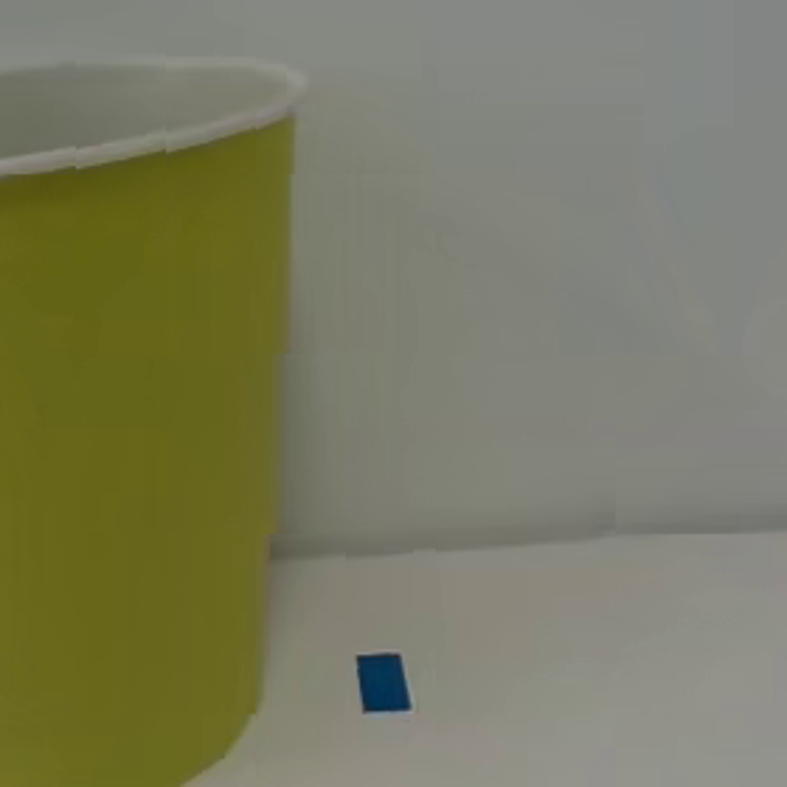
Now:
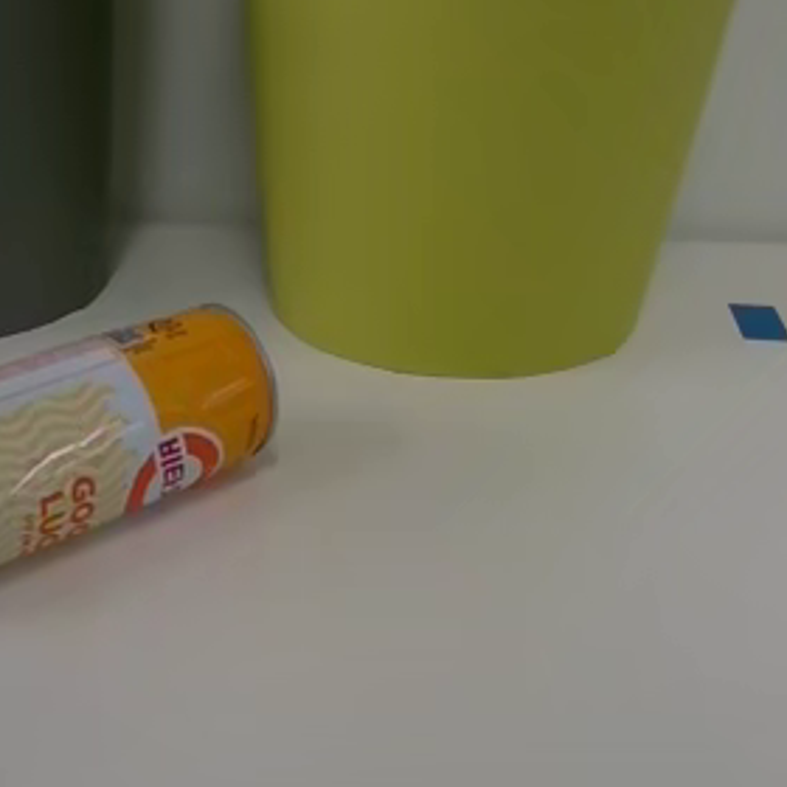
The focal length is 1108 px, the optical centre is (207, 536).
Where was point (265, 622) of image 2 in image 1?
out of view
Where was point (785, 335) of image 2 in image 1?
[405, 700]
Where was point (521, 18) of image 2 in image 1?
[11, 513]
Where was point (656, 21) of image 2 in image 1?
[164, 490]
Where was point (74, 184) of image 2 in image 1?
out of view
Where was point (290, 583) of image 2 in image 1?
out of view
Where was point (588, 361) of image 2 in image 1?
[193, 776]
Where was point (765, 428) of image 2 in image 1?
out of view
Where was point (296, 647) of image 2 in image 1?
out of view
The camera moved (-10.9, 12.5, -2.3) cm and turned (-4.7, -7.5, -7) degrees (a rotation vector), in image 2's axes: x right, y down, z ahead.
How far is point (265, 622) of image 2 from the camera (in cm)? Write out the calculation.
Match in image 1: out of view, so can't triangulate
Depth by eye ≈ 30.0 cm
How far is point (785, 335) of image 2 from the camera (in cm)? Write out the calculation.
Match in image 1: (405, 700)
Lens distortion: small
Corrected for the turn = (405, 700) rotated by (4.7, 7.5, 7) degrees = (539, 644)
Shift in y = 644 - 335 = 309 px
Pixels from centre = 644 - 536 = 108 px
Depth = (focal length * move down - pixels from centre * move ahead) / shift = (1108 * 12.5 - 108 * (-2.3)) / 309 = (13850 - (-248.4)) / 309 = 14098.4 / 309 = 45.6 cm
